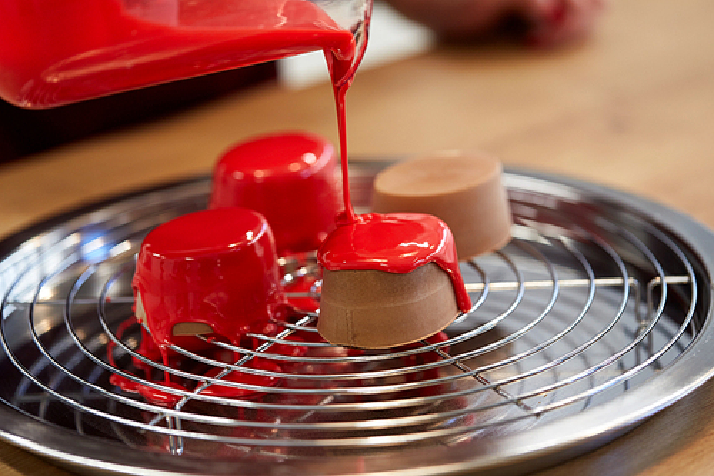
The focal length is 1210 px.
Of the surface at column 573, row 227 and the surface at column 93, row 47, the shallower in depth is the surface at column 93, row 47.
The picture puts the round cake located at column 389, row 280 at a depth of 22.4 inches.
Relative to the camera, the surface at column 163, row 283 sits at a depth of 23.5 inches.
Measured point to point, the surface at column 93, row 47 and the round cake located at column 389, row 280 are 6.7 inches apart.
The surface at column 229, row 266 has a depth from the camera of 23.5 inches.
Going straight from the surface at column 573, row 227 to the surface at column 163, row 283 covers 10.2 inches.
